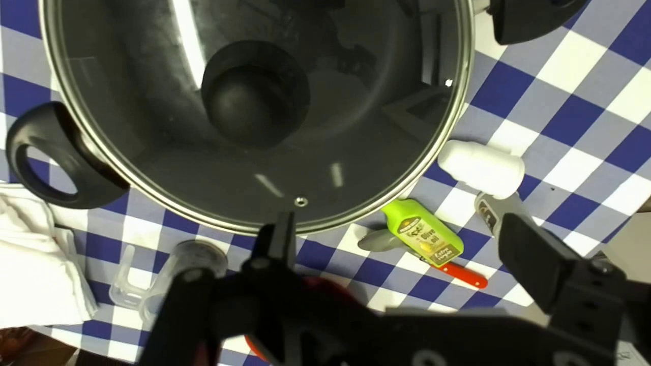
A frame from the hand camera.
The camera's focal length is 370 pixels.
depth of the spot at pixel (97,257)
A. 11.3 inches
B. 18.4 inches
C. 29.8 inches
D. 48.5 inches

B

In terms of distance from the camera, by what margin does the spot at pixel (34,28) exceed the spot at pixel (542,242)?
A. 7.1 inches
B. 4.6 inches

A

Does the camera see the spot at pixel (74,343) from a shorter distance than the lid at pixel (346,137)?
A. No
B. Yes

A

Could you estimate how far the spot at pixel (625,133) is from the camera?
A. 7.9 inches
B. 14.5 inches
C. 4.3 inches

B

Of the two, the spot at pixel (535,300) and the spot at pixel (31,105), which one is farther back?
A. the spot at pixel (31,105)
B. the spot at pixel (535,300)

A

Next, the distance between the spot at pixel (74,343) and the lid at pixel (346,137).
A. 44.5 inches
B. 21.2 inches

B

